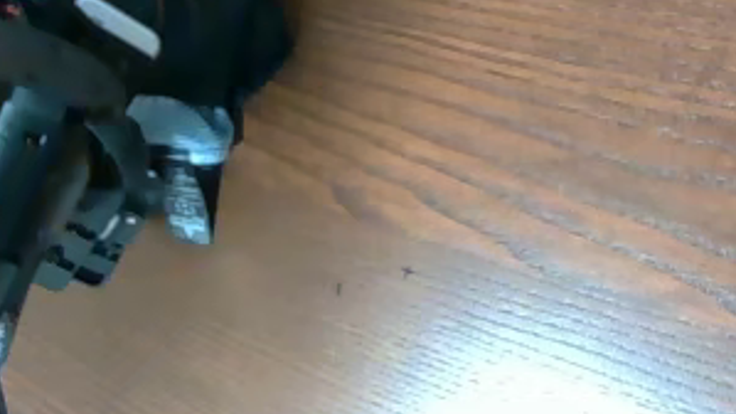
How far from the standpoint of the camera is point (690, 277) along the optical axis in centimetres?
31.4

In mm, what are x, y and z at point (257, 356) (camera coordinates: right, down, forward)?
(-56, 75, 421)

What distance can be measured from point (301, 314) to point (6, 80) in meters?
0.203

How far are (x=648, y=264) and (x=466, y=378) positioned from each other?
0.096 metres

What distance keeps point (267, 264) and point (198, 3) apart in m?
0.136

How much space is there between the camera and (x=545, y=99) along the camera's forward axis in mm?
340

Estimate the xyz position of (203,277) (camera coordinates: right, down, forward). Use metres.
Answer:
(-0.088, 0.037, 0.438)

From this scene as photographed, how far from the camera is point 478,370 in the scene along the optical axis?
0.361m

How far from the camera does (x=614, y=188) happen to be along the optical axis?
1.075ft

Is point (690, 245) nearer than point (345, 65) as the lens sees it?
Yes

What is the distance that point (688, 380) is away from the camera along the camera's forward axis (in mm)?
317

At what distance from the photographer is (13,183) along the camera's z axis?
254 mm

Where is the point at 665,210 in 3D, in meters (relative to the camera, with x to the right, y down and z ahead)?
(0.119, 0.001, 0.317)

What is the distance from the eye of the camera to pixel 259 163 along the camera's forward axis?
0.417 m

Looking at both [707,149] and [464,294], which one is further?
[464,294]

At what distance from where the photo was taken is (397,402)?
0.382 metres

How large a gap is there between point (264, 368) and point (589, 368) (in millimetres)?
168

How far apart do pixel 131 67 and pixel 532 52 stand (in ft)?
0.594

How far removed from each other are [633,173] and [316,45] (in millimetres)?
168

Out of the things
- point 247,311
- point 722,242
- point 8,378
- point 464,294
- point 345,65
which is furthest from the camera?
point 8,378

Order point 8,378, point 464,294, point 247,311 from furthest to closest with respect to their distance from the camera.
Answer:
point 8,378 > point 247,311 > point 464,294

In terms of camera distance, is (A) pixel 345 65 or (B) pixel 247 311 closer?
(A) pixel 345 65

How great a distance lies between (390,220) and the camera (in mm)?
380
